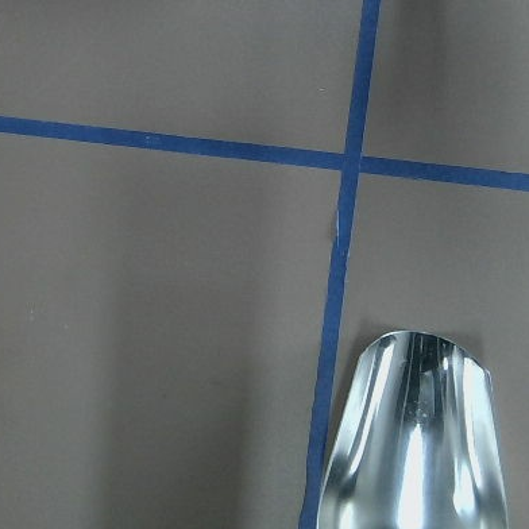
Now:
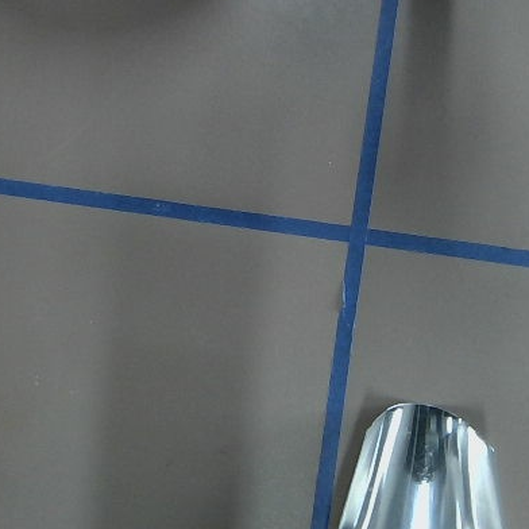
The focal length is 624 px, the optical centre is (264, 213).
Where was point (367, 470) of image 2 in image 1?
[360, 398]
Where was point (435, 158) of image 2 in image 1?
[429, 82]
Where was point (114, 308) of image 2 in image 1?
[106, 242]
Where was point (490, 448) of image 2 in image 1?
[487, 374]
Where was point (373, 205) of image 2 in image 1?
[366, 132]
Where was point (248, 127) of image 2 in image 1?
[238, 55]
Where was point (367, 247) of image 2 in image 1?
[361, 175]
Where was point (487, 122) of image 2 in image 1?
[483, 43]
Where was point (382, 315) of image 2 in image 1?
[377, 243]
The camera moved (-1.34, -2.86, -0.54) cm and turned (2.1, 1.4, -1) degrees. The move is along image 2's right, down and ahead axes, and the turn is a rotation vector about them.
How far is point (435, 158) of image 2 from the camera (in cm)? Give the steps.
Match in image 1: (429, 82)
Lens distortion: small
With the camera's turn undone = (429, 82) rotated by (-2.1, -1.4, 1) degrees = (414, 109)
Disparity in y = 109 - 158 = -49 px
Pixels from centre = 109 - 213 = -104 px
Depth = (focal length · move down - pixels from centre · move ahead) / disparity = (624 · (-2.86) - (-104) · (-0.54)) / (-49) = (-1784.64 - 56.16) / (-49) = -1840.8 / (-49) = 37.6 cm
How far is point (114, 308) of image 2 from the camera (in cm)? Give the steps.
Match in image 1: (106, 242)
Lens distortion: small
With the camera's turn undone = (106, 242) rotated by (-2.1, -1.4, 1) degrees = (89, 262)
Disparity in y = 262 - 308 = -46 px
Pixels from centre = 262 - 213 = 49 px
Depth = (focal length · move down - pixels from centre · move ahead) / disparity = (624 · (-2.86) - 49 · (-0.54)) / (-46) = (-1784.64 - (-26.46)) / (-46) = -1758.18 / (-46) = 38.2 cm
